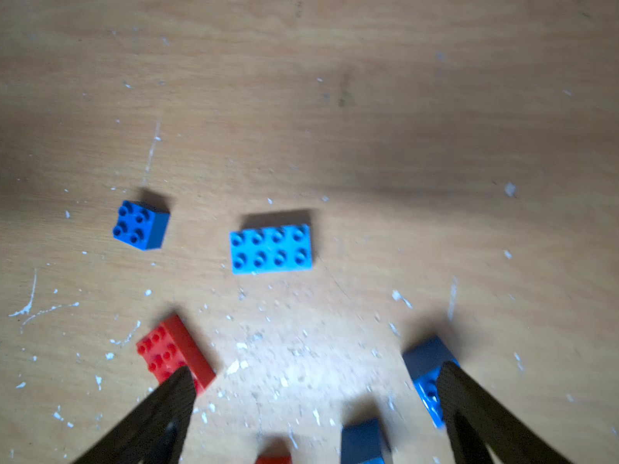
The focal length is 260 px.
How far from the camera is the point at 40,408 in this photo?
0.256m

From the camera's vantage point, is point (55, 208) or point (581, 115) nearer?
point (581, 115)

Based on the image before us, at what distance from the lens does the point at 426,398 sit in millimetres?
166

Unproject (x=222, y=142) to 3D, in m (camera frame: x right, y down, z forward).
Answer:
(-0.074, -0.072, 0.223)

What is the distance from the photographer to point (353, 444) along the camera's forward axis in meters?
0.194

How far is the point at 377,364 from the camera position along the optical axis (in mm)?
210

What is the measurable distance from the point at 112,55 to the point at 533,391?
1.431 feet

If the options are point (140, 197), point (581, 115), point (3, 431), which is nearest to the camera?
point (581, 115)

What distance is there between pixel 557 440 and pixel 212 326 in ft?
0.914

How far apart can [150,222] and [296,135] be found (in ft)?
0.453

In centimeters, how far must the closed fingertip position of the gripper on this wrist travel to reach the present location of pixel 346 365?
13.2

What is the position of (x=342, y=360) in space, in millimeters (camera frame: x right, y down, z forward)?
(27, 98, 214)

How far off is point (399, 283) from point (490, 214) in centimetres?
8.3

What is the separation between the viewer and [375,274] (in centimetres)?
20.8

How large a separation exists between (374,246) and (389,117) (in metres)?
0.095

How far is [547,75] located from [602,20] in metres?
0.049

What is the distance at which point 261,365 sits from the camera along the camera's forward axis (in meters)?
0.223

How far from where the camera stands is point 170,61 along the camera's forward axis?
228 millimetres

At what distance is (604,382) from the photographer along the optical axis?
18.8cm

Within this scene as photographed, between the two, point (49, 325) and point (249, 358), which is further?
point (49, 325)

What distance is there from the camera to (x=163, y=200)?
233 millimetres

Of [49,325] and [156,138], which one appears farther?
[49,325]

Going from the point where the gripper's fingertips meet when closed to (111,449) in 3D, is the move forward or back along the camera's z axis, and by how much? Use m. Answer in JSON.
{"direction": "back", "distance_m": 0.032}

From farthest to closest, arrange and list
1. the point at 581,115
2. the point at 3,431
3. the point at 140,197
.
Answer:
the point at 3,431 → the point at 140,197 → the point at 581,115

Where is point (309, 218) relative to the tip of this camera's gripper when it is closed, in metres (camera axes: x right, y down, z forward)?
(0.000, -0.060, 0.119)

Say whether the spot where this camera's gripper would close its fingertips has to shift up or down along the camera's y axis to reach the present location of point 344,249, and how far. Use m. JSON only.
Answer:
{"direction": "up", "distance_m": 0.037}

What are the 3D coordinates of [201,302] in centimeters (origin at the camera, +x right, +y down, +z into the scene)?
(-9.5, 5.8, 23.0)
